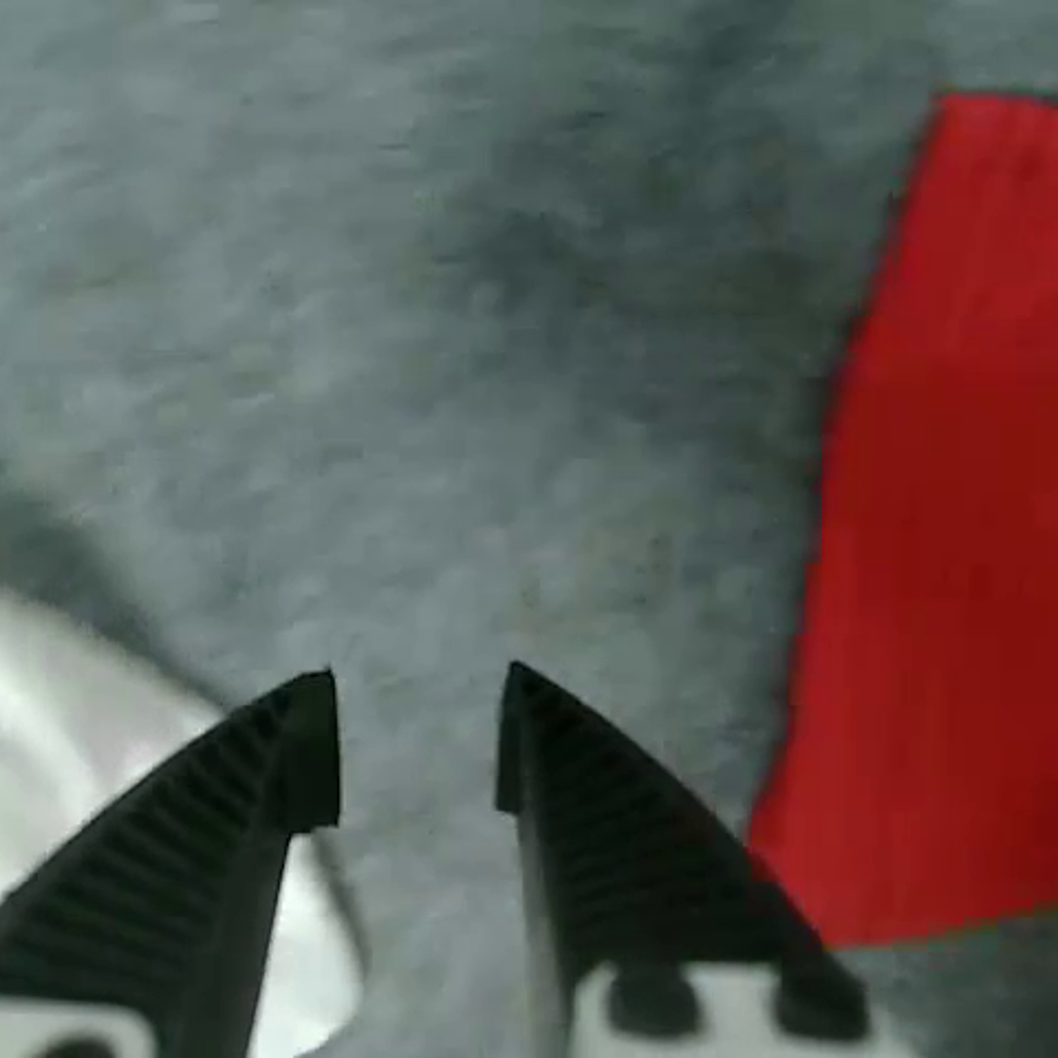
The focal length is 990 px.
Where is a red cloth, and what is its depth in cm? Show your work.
Location: (935, 794)
Endpoints: (926, 144), (926, 933)
Apparent size = 933 - 144 = 789 px
Actual size ≈ 16.0 cm
Distance from the camera = focal length · actual size / apparent size = 990 · 16.0 / 789 = 20.1 cm
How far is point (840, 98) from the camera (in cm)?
20.0
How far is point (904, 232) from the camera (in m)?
0.198
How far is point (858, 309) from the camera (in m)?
0.202
